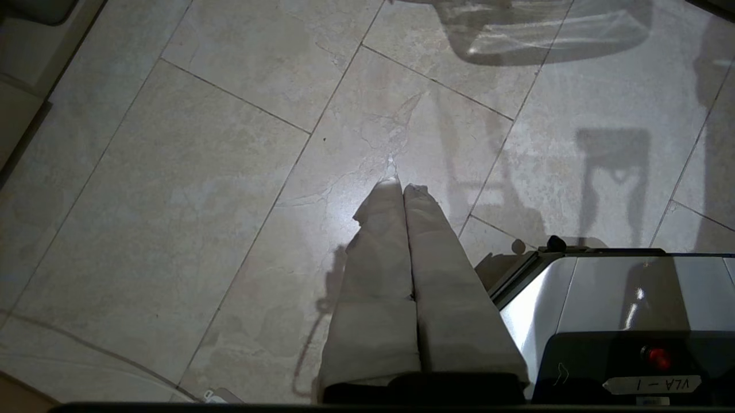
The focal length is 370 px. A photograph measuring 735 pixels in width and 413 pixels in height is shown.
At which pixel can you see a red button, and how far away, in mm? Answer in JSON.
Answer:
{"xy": [658, 355], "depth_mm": 446}

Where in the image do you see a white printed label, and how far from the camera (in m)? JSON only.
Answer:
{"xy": [652, 384], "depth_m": 0.449}

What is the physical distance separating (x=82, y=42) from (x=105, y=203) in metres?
0.321

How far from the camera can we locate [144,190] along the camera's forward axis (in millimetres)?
710

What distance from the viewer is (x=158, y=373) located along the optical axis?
691mm

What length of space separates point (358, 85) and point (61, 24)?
55.4cm

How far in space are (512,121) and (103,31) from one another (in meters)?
0.820

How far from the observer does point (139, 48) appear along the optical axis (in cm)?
72.9

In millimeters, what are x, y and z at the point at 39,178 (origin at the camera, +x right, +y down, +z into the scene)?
(-623, -60, 710)

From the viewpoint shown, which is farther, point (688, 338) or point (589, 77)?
point (589, 77)

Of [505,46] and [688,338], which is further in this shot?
[505,46]

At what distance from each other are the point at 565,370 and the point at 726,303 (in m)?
0.215

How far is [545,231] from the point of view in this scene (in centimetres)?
70.9

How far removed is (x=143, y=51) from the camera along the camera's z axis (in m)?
0.729

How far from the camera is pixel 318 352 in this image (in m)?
0.709

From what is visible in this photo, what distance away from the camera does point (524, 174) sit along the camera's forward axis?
0.717 metres

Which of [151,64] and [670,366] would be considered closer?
[670,366]

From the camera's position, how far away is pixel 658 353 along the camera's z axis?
1.462ft

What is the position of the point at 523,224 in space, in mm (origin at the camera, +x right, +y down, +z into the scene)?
(300, 27, 710)
